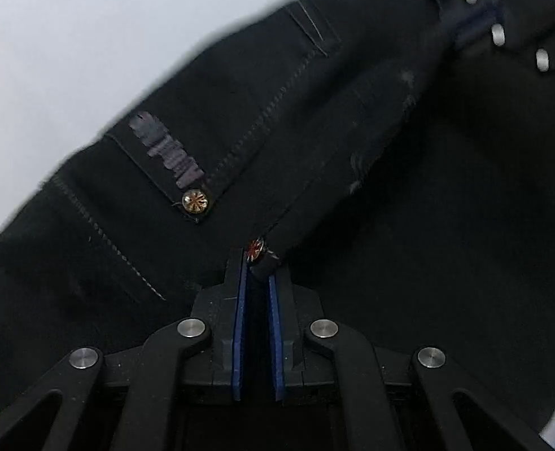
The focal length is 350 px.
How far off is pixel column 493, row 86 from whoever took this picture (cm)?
It's about 18.1cm away.

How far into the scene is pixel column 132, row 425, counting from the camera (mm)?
The camera is 52mm from pixel column 132, row 425.

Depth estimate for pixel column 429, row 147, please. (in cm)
Maybe 17.7cm.

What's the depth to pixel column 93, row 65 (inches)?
Maybe 9.5in.

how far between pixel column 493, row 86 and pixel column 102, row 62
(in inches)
11.8in or so.

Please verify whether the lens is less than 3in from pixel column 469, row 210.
no

